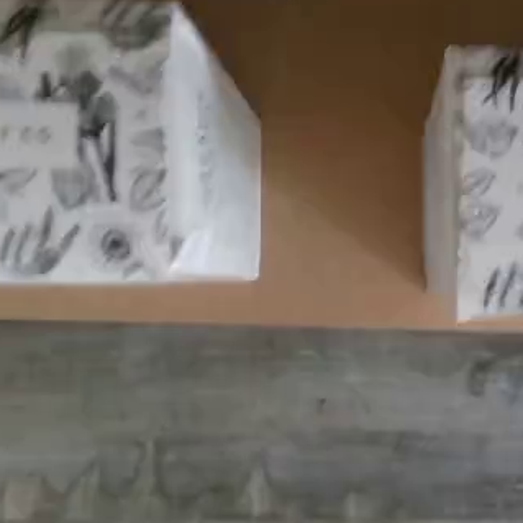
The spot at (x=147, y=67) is 187 millimetres above the shelf.
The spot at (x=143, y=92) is 187 millimetres above the shelf.
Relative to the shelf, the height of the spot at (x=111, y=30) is 185 millimetres.
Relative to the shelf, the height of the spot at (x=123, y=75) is 187 millimetres.
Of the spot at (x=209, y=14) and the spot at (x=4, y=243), the spot at (x=4, y=243) is higher.
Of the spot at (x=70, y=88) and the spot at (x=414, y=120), the spot at (x=70, y=88) is higher.
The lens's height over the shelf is 410 millimetres.
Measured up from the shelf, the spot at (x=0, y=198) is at 184 millimetres.
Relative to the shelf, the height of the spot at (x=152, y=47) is 186 millimetres.
